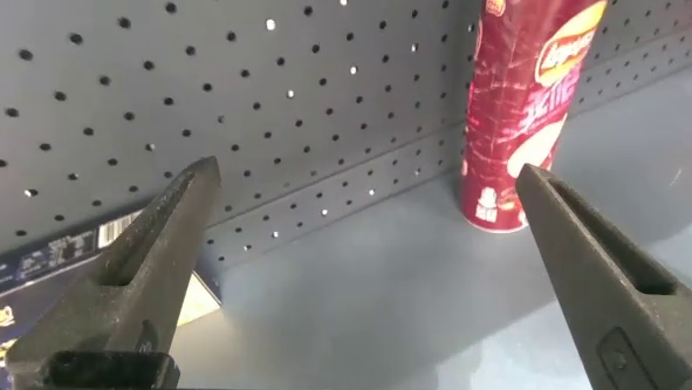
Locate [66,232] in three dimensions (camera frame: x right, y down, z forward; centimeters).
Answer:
(-19.0, 2.5, 25.4)

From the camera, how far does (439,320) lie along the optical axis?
285mm

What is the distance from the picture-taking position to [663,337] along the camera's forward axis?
0.228ft

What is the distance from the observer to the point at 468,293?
0.30 meters

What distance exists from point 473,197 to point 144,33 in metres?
0.26

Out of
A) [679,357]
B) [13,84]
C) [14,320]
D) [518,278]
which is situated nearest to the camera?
[679,357]

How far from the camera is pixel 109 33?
197 mm

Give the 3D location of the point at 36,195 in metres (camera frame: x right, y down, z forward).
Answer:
(-0.193, 0.000, 0.233)

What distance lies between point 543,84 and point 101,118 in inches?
10.37

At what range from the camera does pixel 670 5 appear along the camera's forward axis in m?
0.37

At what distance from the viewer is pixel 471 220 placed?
1.111 ft

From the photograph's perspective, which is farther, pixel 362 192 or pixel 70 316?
pixel 362 192

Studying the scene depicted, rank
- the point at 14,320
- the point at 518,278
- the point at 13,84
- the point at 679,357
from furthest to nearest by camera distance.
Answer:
1. the point at 518,278
2. the point at 14,320
3. the point at 13,84
4. the point at 679,357

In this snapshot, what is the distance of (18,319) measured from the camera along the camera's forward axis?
239 millimetres

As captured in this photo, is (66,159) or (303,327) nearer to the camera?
(66,159)

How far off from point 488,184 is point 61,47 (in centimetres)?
28.5

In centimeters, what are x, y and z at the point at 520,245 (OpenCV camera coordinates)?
(14.4, 4.2, 32.0)

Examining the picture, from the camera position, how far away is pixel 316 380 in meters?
0.27

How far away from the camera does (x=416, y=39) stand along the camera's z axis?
278mm

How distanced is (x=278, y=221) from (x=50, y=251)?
0.16 m

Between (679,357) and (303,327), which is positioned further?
(303,327)

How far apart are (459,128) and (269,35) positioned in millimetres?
199

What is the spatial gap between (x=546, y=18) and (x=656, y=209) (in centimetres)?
23.2
